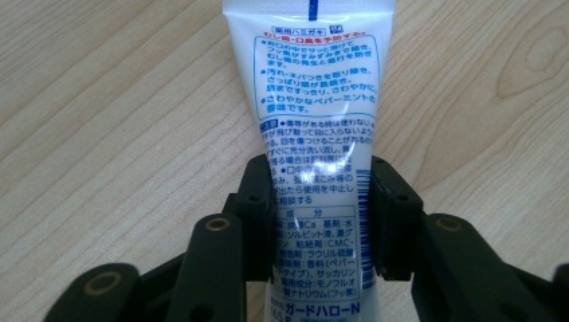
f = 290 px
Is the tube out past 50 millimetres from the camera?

Yep.

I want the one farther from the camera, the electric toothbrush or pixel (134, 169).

Not visible.

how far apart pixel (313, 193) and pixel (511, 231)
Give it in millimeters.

99 millimetres.

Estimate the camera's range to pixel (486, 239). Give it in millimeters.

120 millimetres.

